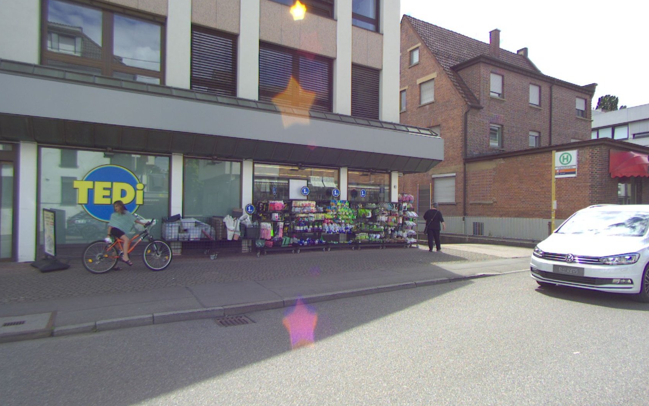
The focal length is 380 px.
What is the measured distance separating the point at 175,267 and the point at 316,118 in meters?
5.37

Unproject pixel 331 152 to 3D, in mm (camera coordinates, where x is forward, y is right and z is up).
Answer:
(11137, 215, 1433)

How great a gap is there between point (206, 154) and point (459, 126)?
54.4 ft

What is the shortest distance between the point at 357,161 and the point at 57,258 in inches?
323

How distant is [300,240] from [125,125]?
529 cm

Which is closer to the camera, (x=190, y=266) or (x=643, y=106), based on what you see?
(x=190, y=266)

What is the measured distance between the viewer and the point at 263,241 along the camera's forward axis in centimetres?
1059

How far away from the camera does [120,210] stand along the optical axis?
7.64m

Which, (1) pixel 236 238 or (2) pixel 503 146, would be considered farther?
(2) pixel 503 146

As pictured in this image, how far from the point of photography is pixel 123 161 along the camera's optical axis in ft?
29.8

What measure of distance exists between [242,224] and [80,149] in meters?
4.08

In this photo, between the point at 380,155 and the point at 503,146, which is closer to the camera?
the point at 380,155

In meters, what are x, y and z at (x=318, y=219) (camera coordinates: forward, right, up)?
(11.49, -0.21, -0.49)

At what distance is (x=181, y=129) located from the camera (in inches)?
343

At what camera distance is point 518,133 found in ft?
80.1

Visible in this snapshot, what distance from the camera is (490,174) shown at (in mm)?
20389

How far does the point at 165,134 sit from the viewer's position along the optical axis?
28.5ft

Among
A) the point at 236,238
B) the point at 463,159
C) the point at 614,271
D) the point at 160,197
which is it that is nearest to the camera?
the point at 614,271

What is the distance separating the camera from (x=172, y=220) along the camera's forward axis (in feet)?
30.2

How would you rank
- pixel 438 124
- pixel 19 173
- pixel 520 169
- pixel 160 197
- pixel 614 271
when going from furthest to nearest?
pixel 438 124
pixel 520 169
pixel 160 197
pixel 19 173
pixel 614 271

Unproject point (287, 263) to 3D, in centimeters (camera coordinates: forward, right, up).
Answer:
(914, -92, -139)

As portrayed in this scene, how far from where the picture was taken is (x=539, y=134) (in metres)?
25.6

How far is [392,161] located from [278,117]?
432 cm
